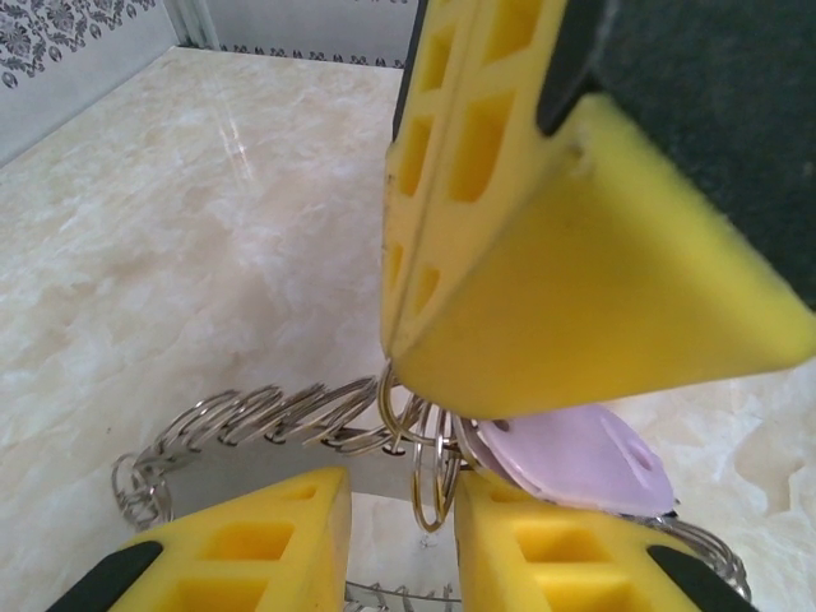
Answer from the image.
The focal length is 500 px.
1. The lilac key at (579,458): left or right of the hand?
right
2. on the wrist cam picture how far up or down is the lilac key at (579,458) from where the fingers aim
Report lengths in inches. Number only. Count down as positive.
-0.6
